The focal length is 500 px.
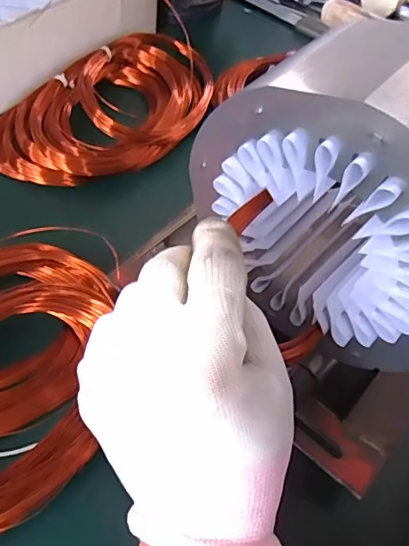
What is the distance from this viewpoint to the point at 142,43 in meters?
0.477

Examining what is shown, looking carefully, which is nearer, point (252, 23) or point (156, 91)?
point (156, 91)

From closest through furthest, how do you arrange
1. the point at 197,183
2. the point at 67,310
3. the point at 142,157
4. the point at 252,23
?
the point at 197,183 < the point at 67,310 < the point at 142,157 < the point at 252,23

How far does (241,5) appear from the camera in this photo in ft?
1.904

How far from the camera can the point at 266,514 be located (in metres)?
0.205

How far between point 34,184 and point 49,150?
0.106 feet

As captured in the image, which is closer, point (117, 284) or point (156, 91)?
point (117, 284)

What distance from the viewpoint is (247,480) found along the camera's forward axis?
0.193 meters

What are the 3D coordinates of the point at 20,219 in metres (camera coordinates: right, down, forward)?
(-0.149, -0.043, 0.389)

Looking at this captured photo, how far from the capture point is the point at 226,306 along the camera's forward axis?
0.611 feet

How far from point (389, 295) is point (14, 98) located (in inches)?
14.34

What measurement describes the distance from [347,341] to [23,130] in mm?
311

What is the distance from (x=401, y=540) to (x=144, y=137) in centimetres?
33.2

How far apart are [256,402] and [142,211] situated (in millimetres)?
259

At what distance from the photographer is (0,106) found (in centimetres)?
42.7

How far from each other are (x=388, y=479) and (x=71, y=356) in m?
0.214

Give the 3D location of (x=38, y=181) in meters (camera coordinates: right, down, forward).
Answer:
(-0.136, -0.074, 0.395)

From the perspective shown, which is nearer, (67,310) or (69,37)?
(67,310)

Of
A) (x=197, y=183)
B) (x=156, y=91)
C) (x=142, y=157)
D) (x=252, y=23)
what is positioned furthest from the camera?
(x=252, y=23)

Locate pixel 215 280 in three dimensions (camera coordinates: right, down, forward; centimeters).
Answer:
(0.3, 0.3, 18.9)

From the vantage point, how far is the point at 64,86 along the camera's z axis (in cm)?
43.1

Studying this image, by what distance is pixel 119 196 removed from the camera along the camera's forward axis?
0.413 m

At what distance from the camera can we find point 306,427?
0.288 meters
